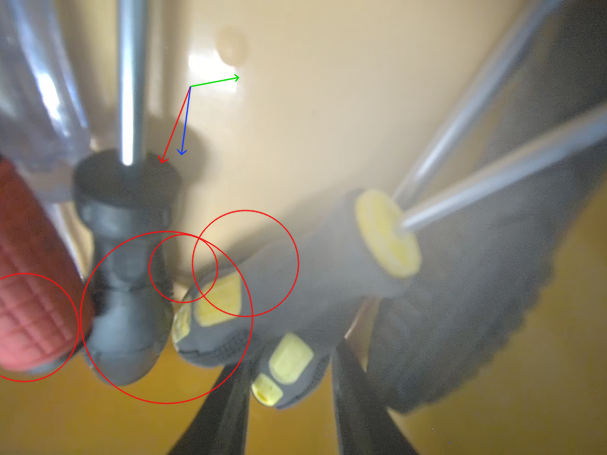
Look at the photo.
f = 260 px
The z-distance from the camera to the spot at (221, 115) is 5.7 cm.
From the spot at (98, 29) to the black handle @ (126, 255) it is 4.7 cm.
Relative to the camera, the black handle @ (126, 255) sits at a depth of 6.3 cm.
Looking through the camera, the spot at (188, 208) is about 7.5 cm away.
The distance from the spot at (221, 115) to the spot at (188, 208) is 3.0 cm.
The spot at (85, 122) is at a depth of 5.7 cm.
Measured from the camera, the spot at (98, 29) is 4.7 cm away.
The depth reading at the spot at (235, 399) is 7.1 cm.
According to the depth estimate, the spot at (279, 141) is 6.2 cm from the camera.
